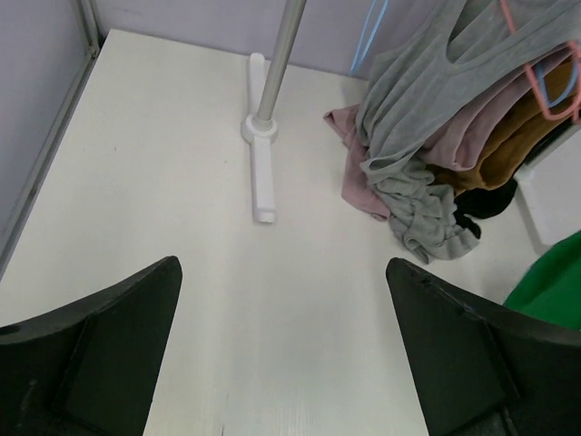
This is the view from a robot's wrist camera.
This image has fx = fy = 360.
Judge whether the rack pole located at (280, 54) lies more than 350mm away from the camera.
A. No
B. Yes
B. Yes
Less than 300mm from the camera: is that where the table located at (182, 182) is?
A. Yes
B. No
B. No
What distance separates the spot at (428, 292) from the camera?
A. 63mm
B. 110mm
B. 110mm
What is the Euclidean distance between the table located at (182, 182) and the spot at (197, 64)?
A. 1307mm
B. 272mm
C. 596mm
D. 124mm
B. 272mm
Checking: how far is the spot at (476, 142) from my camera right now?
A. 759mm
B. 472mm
B. 472mm
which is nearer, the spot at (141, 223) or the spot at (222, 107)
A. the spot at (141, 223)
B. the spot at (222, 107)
A. the spot at (141, 223)
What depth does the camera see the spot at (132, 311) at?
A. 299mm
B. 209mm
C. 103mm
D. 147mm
C. 103mm
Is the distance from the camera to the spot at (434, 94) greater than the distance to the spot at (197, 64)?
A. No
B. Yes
A. No
